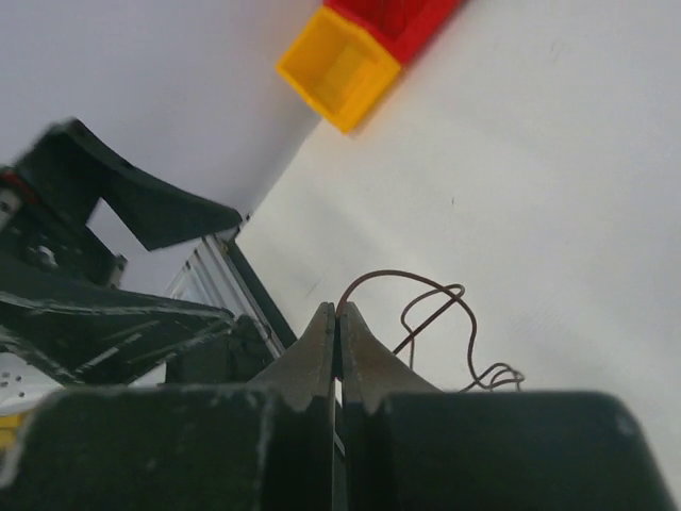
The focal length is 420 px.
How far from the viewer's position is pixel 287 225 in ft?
2.15

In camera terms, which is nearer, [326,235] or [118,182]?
[118,182]

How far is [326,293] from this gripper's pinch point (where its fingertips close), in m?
0.42

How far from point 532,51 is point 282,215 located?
1.340 ft

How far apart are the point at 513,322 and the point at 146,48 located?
0.57m

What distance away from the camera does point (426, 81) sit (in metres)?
0.57

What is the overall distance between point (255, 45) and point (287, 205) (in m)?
0.25

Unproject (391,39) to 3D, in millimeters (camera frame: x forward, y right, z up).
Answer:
(557, 67, 298)

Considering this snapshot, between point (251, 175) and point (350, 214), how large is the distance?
0.885 feet

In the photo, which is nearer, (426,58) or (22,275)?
(22,275)

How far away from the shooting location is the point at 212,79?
0.62 m

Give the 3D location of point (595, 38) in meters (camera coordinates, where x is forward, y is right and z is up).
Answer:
(0.445, 0.274, 0.240)

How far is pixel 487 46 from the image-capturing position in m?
0.52

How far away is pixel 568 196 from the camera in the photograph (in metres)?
0.41

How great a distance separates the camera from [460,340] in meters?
0.44

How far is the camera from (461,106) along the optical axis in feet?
1.71

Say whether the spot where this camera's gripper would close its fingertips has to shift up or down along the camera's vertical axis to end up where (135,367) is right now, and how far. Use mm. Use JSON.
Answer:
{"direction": "down", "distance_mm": 39}

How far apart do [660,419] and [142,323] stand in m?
0.38

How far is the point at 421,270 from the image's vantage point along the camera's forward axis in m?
0.49

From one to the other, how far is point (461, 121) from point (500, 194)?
0.387 feet

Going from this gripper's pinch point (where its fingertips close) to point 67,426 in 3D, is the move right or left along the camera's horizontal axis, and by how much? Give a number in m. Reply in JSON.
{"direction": "left", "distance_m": 0.020}

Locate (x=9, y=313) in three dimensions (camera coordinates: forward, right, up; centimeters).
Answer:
(17.5, -14.1, -2.2)

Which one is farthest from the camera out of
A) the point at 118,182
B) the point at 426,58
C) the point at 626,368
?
the point at 426,58

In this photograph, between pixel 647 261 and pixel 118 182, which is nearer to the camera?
pixel 118 182

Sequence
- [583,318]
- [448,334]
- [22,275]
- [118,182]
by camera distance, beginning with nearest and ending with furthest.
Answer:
[22,275]
[118,182]
[583,318]
[448,334]

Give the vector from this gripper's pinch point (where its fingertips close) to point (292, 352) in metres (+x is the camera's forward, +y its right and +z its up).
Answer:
(-0.052, -0.010, -0.004)

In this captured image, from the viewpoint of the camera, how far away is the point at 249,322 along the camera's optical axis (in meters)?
0.63
